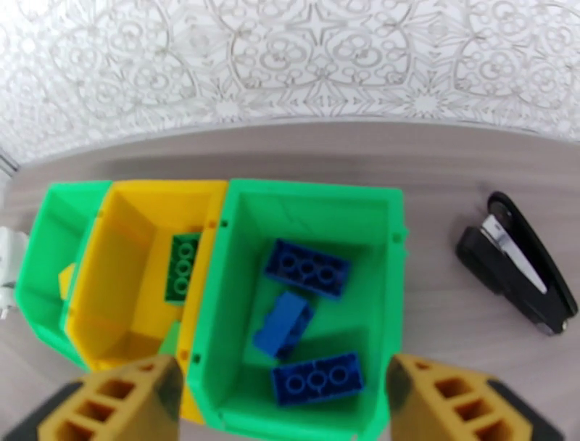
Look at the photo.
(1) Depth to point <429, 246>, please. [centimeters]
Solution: 24.8 centimeters
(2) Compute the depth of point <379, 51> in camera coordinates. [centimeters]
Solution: 26.1 centimeters
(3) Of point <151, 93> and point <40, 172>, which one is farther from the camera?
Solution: point <40, 172>
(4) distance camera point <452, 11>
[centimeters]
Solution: 19.6 centimeters
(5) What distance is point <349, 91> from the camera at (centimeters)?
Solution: 31.7 centimeters
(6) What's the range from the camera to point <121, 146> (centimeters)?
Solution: 37.6 centimeters
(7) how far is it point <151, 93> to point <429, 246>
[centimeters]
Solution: 36.4 centimeters
